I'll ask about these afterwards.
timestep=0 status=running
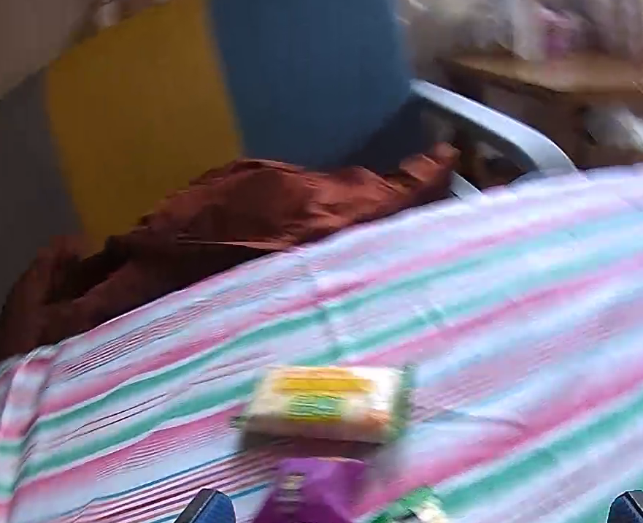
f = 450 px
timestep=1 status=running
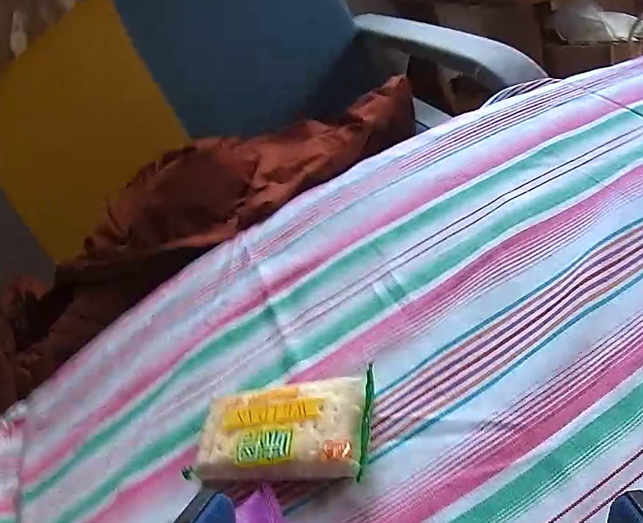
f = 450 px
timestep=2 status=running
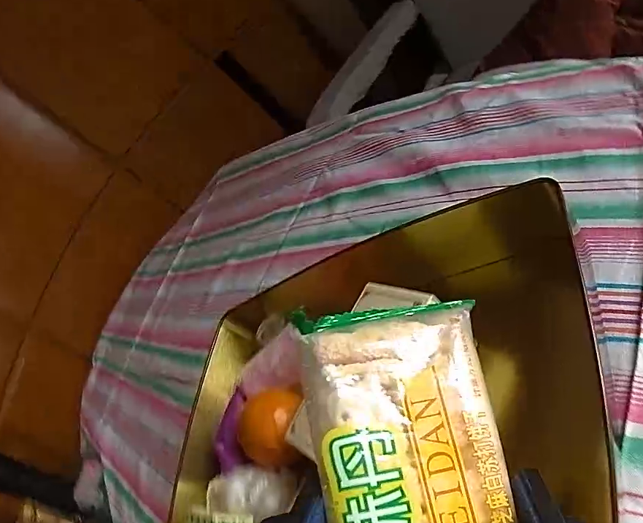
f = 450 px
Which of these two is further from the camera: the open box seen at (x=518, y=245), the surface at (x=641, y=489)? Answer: The open box seen at (x=518, y=245).
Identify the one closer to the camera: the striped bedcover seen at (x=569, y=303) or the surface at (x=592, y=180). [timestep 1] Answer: The striped bedcover seen at (x=569, y=303).
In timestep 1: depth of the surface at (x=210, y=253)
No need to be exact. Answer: 39 centimetres.
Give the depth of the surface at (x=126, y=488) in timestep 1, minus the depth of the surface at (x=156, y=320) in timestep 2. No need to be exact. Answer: -40 centimetres.
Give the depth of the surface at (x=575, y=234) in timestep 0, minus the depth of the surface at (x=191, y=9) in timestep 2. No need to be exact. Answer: -70 centimetres.
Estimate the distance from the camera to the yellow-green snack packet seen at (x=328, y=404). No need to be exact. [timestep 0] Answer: 25 centimetres.
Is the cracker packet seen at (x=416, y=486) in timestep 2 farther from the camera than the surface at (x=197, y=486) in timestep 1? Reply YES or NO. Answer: NO.
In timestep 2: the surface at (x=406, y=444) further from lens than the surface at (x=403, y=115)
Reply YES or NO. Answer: NO.
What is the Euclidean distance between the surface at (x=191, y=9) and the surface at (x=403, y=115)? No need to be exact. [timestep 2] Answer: 94 centimetres.
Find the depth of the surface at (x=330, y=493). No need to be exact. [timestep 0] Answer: 19 centimetres.
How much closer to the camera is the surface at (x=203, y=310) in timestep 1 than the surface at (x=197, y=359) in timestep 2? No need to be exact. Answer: 14 centimetres.
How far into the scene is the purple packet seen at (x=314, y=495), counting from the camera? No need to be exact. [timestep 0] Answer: 19 centimetres.
